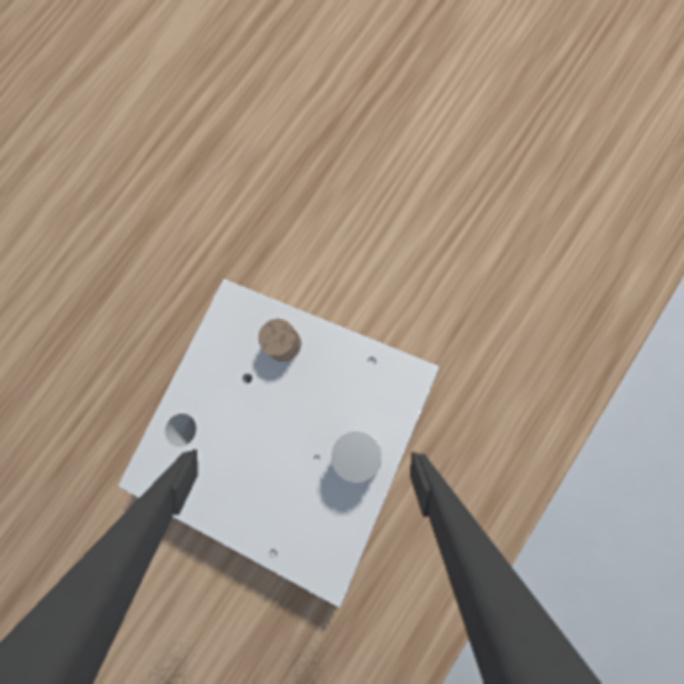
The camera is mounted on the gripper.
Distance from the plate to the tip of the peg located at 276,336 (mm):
20 mm
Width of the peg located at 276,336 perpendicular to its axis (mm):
23 mm
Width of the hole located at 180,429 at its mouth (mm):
21 mm
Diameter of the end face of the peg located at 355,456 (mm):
26 mm
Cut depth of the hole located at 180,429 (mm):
28 mm
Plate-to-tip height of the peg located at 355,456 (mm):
27 mm
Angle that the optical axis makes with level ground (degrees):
75 deg
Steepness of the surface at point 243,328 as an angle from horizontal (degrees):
0 deg
